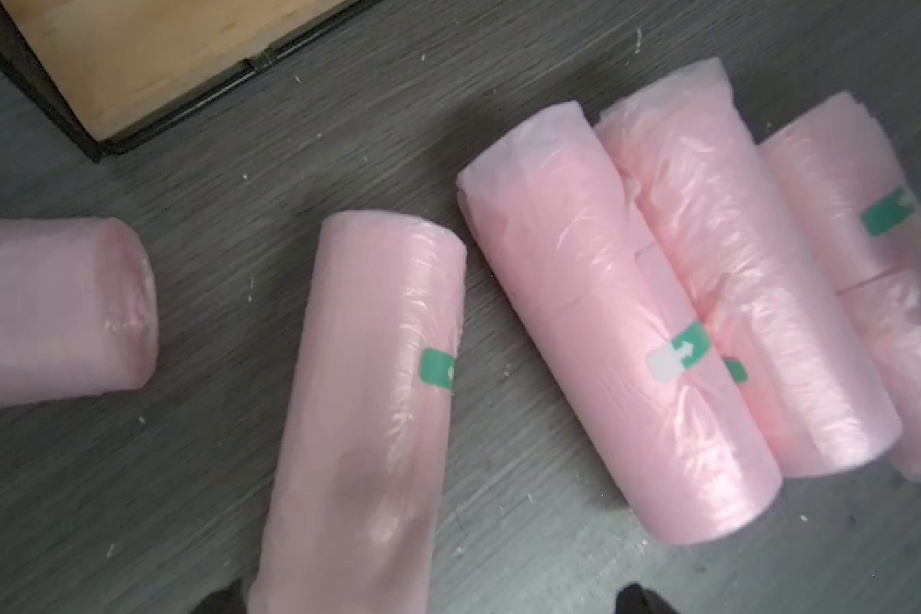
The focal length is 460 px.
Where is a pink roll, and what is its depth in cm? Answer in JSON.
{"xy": [589, 283], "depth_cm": 14.3}
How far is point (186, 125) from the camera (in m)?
0.17
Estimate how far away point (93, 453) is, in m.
0.16
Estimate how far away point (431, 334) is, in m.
0.14
